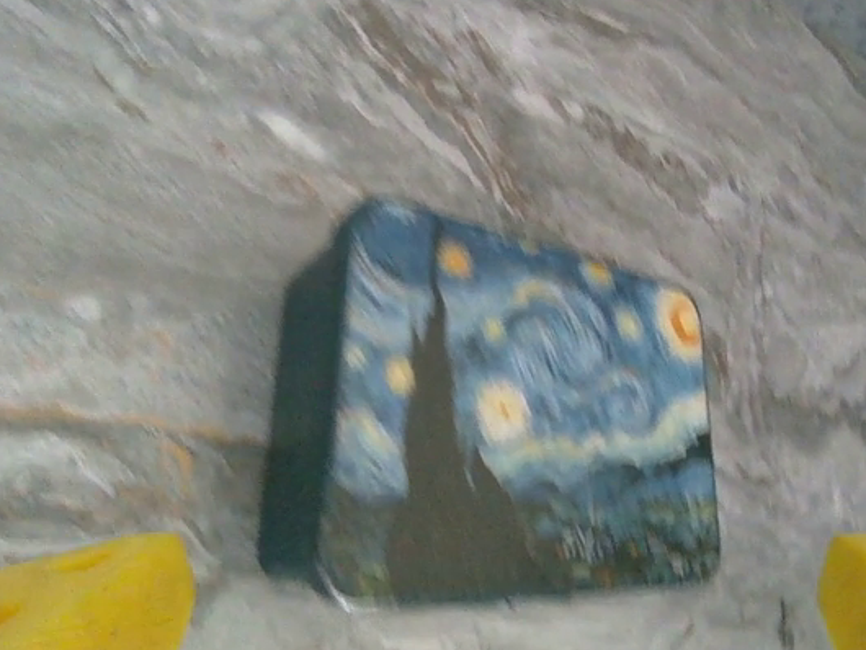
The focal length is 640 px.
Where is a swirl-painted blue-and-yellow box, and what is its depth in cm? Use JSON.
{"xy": [492, 409], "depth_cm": 21.9}
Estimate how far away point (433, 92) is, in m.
0.339
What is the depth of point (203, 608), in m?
0.221
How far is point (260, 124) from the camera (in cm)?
27.8
